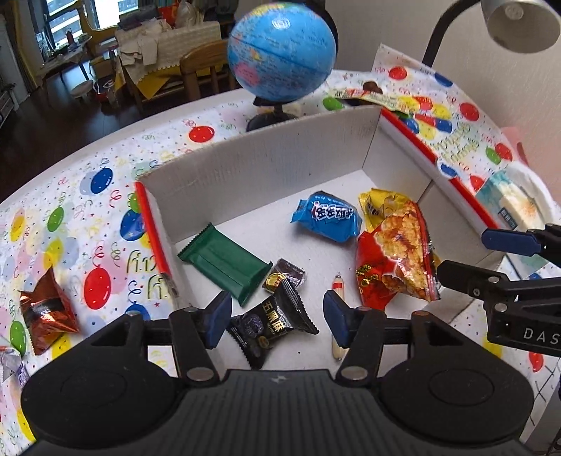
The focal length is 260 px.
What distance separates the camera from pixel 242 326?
222 millimetres

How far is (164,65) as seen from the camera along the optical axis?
139.1cm

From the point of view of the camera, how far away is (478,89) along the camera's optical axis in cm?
46.5

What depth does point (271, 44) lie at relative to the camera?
0.742 ft

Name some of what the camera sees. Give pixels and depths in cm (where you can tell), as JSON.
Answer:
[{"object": "thin sausage stick", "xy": [338, 291]}, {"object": "blue globe", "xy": [281, 53], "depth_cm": 23.1}, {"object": "yellow packet", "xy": [380, 203], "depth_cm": 27.6}, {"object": "black sesame packet", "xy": [277, 323], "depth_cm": 21.1}, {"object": "small dark sweet", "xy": [288, 274], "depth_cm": 24.5}, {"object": "copper packet", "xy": [46, 312]}]

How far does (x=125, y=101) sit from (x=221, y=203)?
2.176 meters

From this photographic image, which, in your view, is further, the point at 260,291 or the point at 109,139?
the point at 109,139

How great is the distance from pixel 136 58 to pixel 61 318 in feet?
5.627

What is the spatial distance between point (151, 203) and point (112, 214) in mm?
162

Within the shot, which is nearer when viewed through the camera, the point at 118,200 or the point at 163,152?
the point at 118,200

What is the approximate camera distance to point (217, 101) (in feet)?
1.462

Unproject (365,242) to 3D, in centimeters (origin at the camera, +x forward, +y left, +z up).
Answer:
(23.6, -8.2, -0.8)

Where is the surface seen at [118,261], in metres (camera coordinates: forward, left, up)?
(0.269, 0.189, -0.033)

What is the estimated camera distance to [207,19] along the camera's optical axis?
1330mm

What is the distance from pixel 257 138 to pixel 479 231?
0.789 ft

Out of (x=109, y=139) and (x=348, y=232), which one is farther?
(x=109, y=139)

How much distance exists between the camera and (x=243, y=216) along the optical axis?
1.007 ft

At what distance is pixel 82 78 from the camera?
2129 mm
